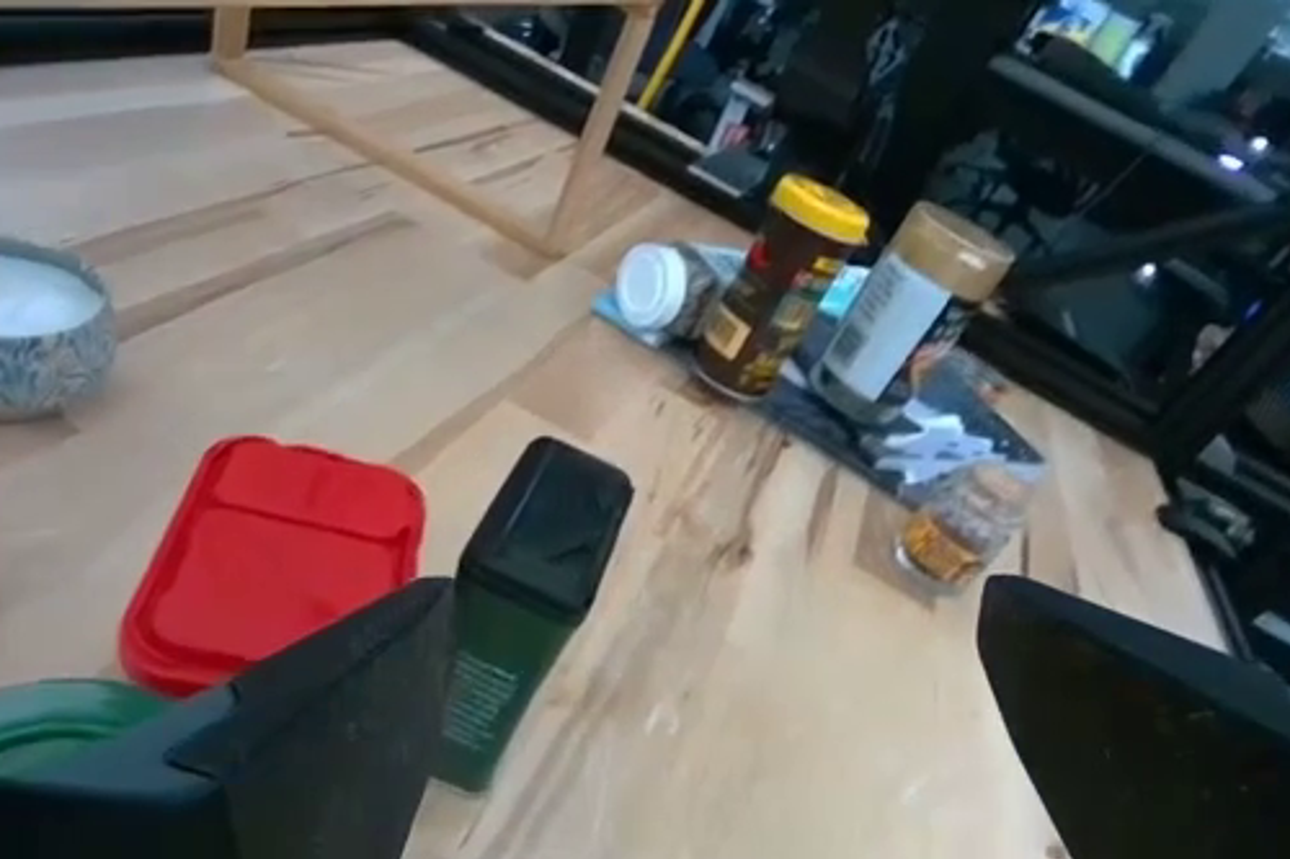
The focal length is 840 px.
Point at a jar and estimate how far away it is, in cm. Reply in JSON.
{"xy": [813, 228], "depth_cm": 39.3}
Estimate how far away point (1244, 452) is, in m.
0.672
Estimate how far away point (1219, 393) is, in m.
0.631
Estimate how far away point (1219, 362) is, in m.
0.627
